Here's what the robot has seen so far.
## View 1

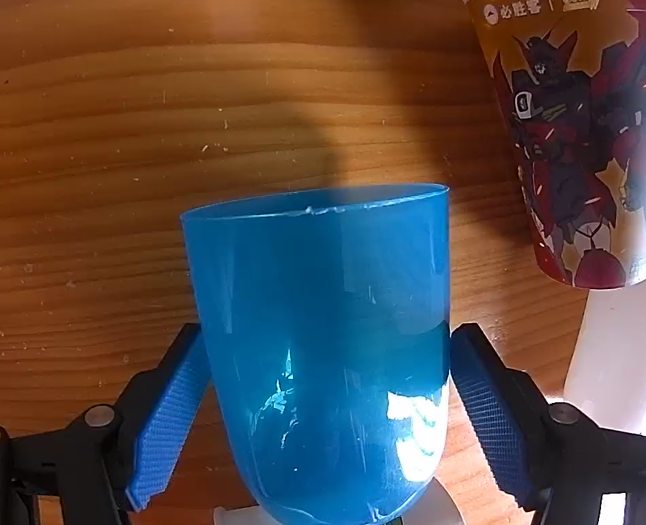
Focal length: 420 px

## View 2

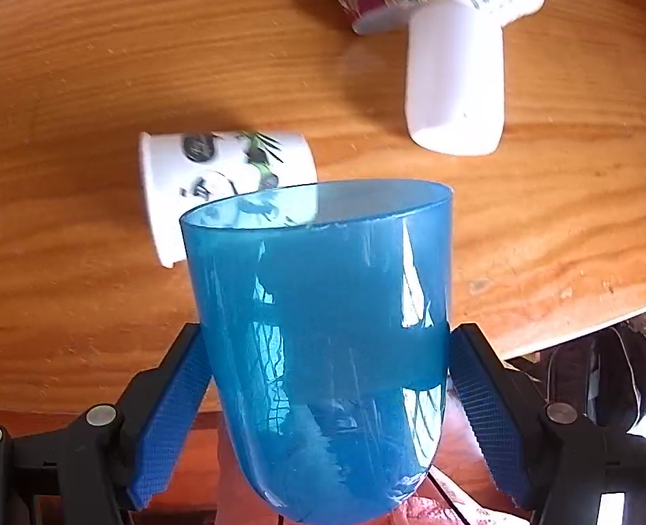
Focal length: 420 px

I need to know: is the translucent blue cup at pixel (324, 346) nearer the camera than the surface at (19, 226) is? Yes
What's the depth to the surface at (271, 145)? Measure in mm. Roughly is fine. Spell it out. Two hundred six millimetres
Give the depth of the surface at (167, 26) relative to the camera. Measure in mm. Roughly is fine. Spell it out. Two hundred forty-nine millimetres
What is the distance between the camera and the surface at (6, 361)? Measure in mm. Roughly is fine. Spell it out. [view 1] One hundred twenty-seven millimetres
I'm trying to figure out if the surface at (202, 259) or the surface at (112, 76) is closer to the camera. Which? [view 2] The surface at (202, 259)
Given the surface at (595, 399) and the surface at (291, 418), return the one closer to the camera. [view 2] The surface at (291, 418)
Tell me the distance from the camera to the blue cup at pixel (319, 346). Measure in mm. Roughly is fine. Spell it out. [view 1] Eighty-seven millimetres
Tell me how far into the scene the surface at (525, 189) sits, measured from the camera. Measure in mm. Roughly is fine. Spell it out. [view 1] One hundred thirty-six millimetres
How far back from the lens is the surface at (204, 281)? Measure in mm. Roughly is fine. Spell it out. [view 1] Ninety-one millimetres
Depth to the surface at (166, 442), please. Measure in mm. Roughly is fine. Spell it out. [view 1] Eighty-three millimetres
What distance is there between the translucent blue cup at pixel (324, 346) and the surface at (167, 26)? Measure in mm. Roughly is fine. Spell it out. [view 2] Two hundred sixty-nine millimetres
